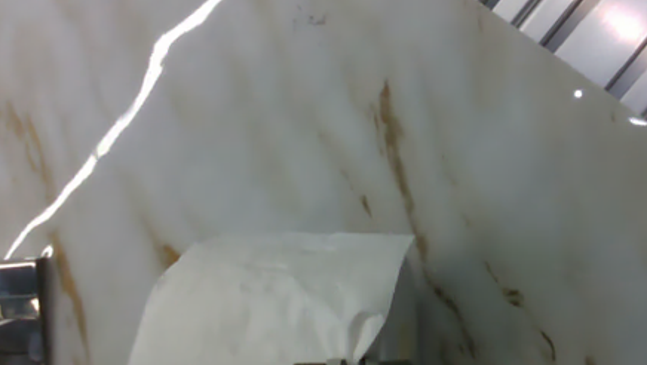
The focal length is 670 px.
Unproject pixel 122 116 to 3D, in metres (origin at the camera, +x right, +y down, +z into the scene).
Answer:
(-0.118, -0.039, 0.405)

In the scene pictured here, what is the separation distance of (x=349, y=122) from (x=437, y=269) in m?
0.092

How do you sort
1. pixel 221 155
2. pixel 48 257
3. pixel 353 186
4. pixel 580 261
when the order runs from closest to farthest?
1. pixel 580 261
2. pixel 353 186
3. pixel 221 155
4. pixel 48 257

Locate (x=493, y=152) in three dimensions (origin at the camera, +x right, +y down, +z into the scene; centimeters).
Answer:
(8.7, -1.6, 33.8)

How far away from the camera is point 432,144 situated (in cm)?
34.8

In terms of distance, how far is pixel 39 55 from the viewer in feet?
1.397

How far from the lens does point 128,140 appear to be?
402mm

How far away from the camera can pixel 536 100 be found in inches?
13.15

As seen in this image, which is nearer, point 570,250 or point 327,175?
point 570,250

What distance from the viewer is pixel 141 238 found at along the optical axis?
15.53 inches

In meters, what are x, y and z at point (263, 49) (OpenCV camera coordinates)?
(-0.034, -0.075, 0.381)

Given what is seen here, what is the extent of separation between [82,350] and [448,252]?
0.727 feet

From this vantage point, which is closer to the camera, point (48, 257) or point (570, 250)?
point (570, 250)

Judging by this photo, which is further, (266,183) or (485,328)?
(266,183)

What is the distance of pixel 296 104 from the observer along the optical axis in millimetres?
373

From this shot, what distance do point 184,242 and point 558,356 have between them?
0.210 m

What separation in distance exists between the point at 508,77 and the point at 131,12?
0.738 ft

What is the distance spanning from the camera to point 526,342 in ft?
1.069

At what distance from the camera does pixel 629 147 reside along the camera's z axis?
12.55 inches

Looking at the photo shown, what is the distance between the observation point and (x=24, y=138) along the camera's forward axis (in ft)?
1.391

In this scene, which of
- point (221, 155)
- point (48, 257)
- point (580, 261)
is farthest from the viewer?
point (48, 257)

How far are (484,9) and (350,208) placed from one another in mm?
125

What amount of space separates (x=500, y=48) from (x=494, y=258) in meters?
0.108
